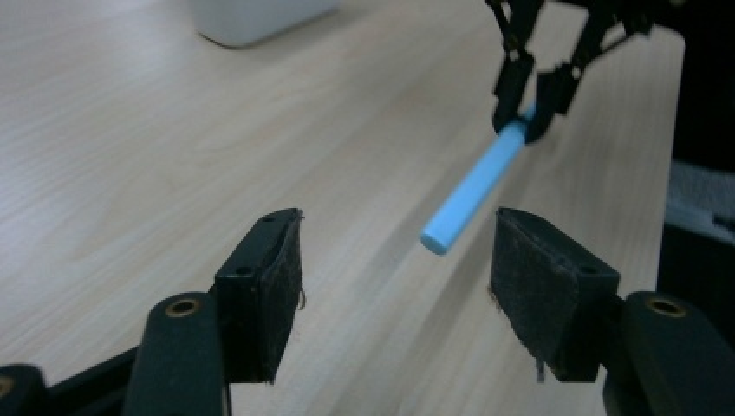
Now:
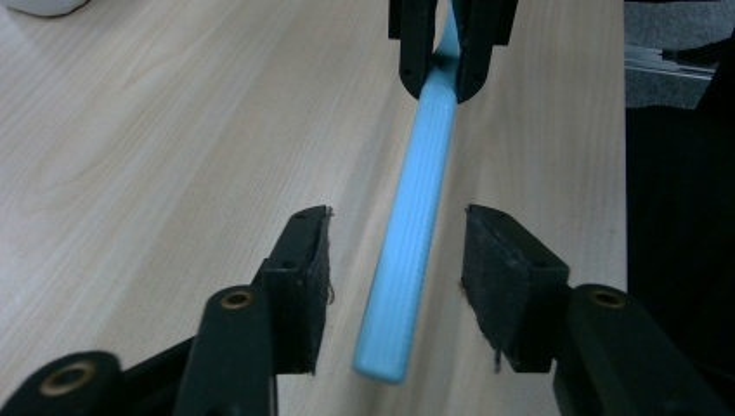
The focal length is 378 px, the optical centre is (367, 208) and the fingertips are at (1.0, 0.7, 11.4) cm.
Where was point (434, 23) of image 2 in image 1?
[522, 92]
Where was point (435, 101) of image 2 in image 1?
[510, 139]
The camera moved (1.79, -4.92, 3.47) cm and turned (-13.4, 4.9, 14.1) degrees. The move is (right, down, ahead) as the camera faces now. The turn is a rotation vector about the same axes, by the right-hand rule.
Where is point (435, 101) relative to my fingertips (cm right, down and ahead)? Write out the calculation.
In image 1: (510, 139)
Lens distortion: small
With the camera's turn undone = (510, 139) rotated by (13.4, -4.9, -14.1) degrees = (451, 14)
Shift in y = 14 − 101 = -87 px
Pixels from centre = 14 − 208 = -194 px
Depth = (focal length × move down − pixels from centre × move ahead) ÷ shift = (378 × (-4.92) − (-194) × 3.47) ÷ (-87) = (-1859.76 − (-673.18)) ÷ (-87) = -1186.58 ÷ (-87) = 13.6 cm
Right of the camera = (x − centre x) × depth ÷ focal length = (435 − 367) × 13.6 ÷ 378 = 2.4 cm
Down from the camera = (y − centre y) × depth ÷ focal length = (101 − 208) × 13.6 ÷ 378 = -3.8 cm
From the fingertips = (right, down, depth) − fingertips = (2.4, -3.8, 13.6) − (1.0, 0.7, 11.4) = (1.4, -4.5, 2.2) cm
Between the fingers? no
